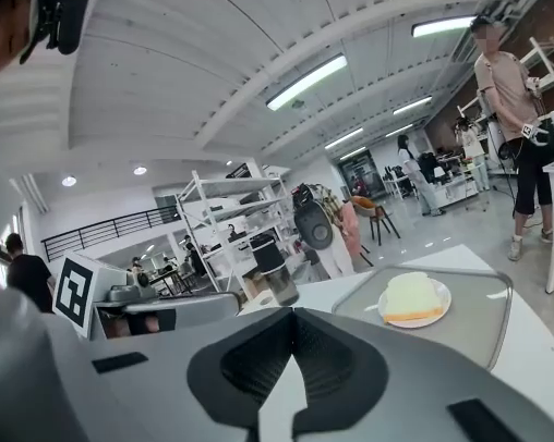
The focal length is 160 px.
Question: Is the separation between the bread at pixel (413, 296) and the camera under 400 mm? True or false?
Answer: true

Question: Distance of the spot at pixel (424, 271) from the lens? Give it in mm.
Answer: 328 mm

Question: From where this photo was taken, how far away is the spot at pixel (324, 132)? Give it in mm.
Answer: 4451 mm

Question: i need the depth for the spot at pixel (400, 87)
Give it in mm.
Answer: 2725 mm

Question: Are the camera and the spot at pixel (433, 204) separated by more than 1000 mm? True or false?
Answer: true

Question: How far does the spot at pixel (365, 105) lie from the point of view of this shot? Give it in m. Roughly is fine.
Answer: 3.42 m

